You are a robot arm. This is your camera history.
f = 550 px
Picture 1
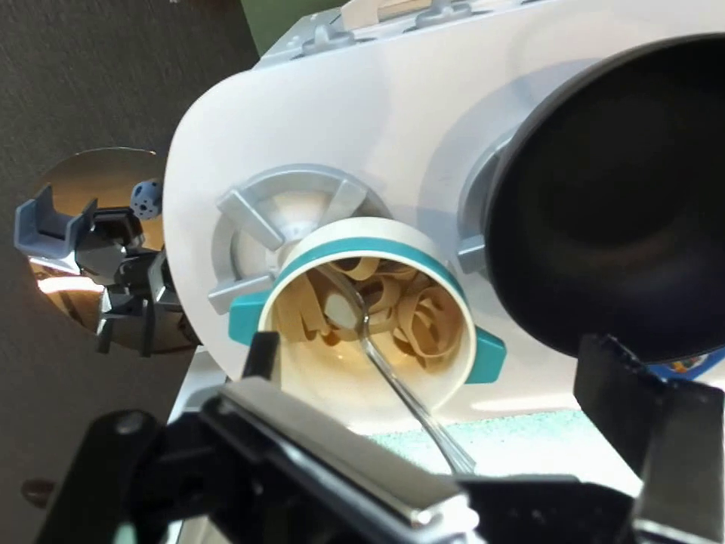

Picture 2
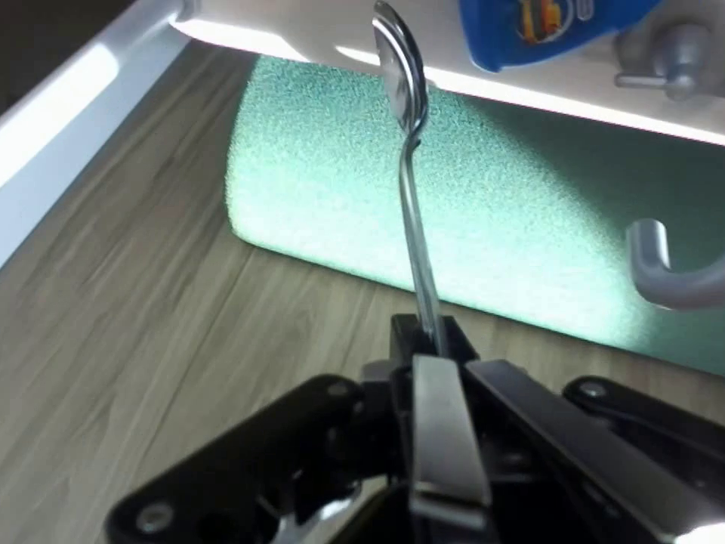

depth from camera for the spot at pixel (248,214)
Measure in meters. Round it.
0.74 metres.
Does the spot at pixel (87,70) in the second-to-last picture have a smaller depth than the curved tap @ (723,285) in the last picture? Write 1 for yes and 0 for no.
0
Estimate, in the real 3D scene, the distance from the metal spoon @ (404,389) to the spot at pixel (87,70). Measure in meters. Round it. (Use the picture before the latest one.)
1.13 metres.
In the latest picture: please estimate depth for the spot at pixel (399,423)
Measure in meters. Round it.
0.11 metres.
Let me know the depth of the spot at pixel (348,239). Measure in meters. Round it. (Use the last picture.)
0.72 metres.
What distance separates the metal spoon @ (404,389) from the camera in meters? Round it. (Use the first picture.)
0.32 metres.
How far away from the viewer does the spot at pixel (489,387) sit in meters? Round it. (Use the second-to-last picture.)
0.44 metres.
